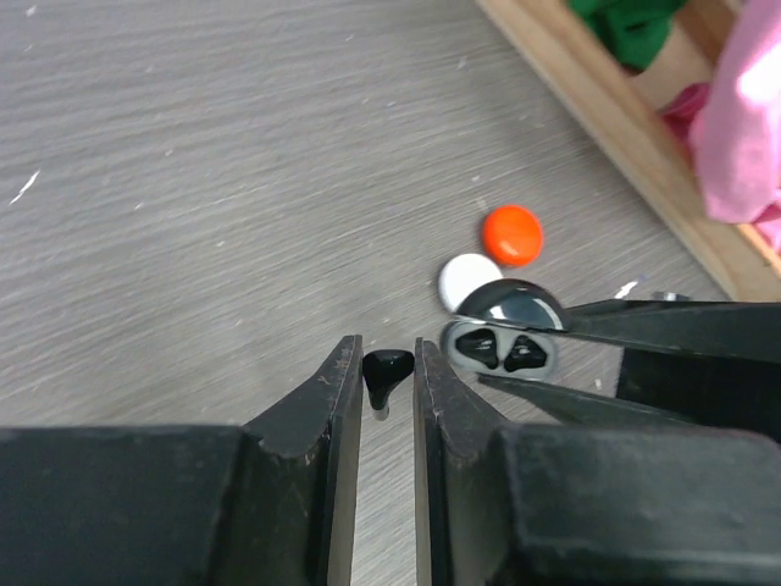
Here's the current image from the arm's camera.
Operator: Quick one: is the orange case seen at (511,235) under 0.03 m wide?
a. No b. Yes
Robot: a
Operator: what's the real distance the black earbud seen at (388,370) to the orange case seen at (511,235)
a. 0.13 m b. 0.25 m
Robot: b
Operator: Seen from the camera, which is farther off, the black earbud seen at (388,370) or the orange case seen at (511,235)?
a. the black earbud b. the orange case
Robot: b
